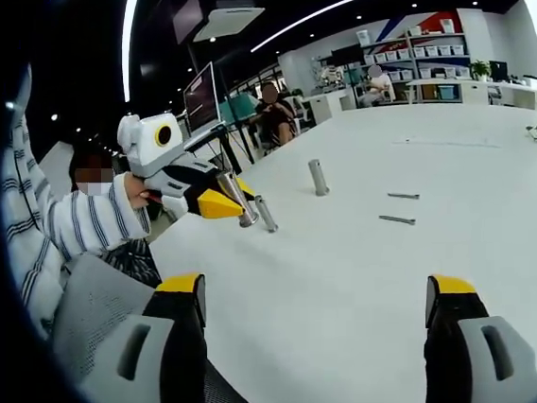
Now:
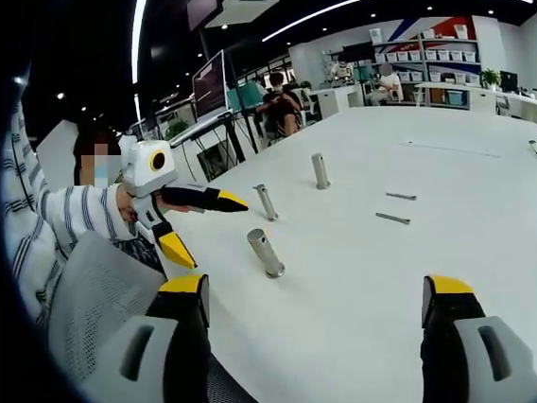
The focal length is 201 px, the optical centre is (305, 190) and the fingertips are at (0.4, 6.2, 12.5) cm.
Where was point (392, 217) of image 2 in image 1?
[396, 218]
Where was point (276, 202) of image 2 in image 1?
[275, 213]
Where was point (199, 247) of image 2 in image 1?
[199, 259]
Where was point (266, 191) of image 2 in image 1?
[263, 202]
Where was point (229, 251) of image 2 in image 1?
[230, 262]
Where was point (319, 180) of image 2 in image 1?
[317, 186]
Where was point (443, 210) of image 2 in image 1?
[447, 206]
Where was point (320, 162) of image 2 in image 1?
[317, 168]
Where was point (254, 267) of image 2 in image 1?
[256, 277]
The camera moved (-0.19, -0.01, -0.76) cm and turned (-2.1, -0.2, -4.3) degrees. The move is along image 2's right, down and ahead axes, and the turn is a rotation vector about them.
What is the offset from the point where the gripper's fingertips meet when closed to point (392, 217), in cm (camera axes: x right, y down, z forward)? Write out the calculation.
In image 1: (396, 218)
Lens distortion: small
With the camera's turn undone = (396, 218) rotated by (2.1, 0.2, 4.3) degrees = (394, 217)
Parallax in x = 394 - 392 = 2 px, too small to triangulate
Estimated depth ≈ 26.2 cm
Right of the camera ≈ 12.2 cm
Down from the camera ≈ 3.8 cm
From the fingertips = (right, down, depth) - fingertips = (12.2, 3.8, 26.2) - (0.4, 6.2, 12.5) = (11.8, -2.4, 13.7) cm
Would closing now pinch that exact spot? no
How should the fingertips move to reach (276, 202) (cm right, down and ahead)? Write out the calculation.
In image 1: (275, 213)
Lens distortion: small
With the camera's turn undone = (275, 213) rotated by (2.1, 0.2, 4.3) degrees = (274, 203)
Parallax in x = 274 - 276 = -2 px, too small to triangulate
Estimated depth ≈ 37.4 cm
Right of the camera = (x - centre x) · depth / focal length = (276 - 305) · 37.4 / 201 = -5.4 cm
Down from the camera = (y - centre y) · depth / focal length = (202 - 190) · 37.4 / 201 = 2.2 cm
From the fingertips = (right, down, depth) - fingertips = (-5.4, 2.2, 37.4) - (0.4, 6.2, 12.5) = (-5.8, -4.0, 24.9) cm
Would closing now pinch that exact spot? no
